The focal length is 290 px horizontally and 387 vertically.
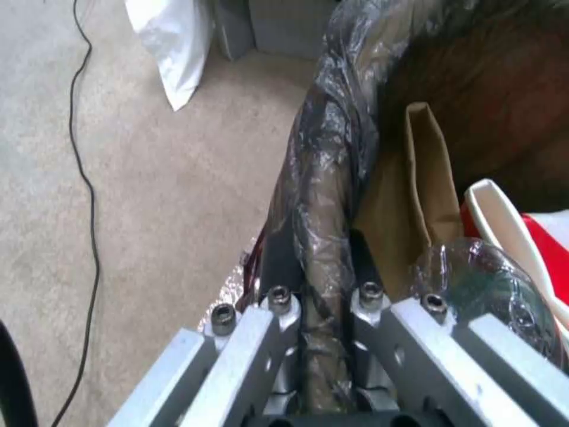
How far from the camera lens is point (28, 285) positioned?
0.567m

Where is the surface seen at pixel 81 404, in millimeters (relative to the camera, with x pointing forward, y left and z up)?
(468, 331, -234)

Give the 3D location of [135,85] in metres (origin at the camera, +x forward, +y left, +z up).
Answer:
(0.846, 0.435, 0.286)

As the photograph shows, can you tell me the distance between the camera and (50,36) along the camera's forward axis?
0.992 m

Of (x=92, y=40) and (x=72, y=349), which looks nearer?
(x=72, y=349)

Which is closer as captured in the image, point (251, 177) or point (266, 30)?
point (251, 177)

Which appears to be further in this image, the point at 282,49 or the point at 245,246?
the point at 282,49

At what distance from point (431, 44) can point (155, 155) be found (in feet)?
2.254

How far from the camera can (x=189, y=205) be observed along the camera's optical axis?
64.1cm

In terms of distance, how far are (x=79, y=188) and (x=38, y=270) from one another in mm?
162

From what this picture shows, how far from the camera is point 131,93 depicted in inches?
32.77

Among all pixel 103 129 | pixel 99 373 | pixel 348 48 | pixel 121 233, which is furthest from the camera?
pixel 103 129

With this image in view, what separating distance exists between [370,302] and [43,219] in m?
0.783

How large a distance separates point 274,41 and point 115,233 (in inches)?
23.14

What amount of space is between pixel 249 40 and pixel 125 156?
17.31 inches

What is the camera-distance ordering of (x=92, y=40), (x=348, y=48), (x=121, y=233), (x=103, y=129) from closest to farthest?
(x=348, y=48) → (x=121, y=233) → (x=103, y=129) → (x=92, y=40)

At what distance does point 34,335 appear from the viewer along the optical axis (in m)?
0.522

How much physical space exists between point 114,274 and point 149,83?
475 mm

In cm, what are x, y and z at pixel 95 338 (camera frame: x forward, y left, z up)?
(51.6, 33.9, -16.8)

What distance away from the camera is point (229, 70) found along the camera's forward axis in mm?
861

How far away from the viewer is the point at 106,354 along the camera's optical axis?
1.646 feet

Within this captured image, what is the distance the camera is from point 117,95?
829 millimetres

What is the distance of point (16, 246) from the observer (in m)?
0.609
